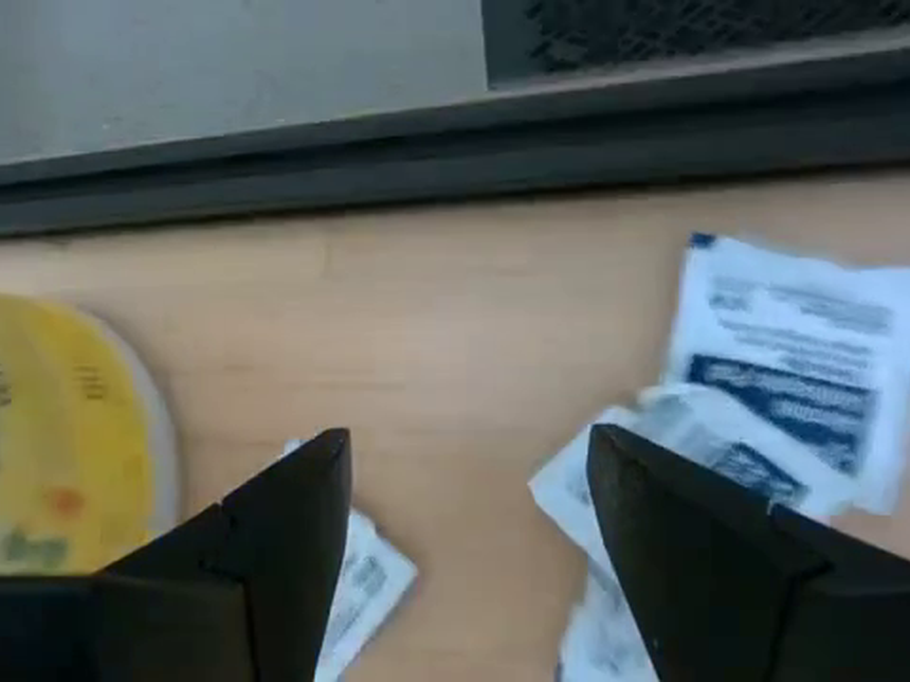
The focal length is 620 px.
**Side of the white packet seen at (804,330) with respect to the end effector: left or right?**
right

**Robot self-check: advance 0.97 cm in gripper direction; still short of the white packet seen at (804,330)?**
yep

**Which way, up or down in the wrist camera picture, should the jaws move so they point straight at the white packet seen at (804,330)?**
up

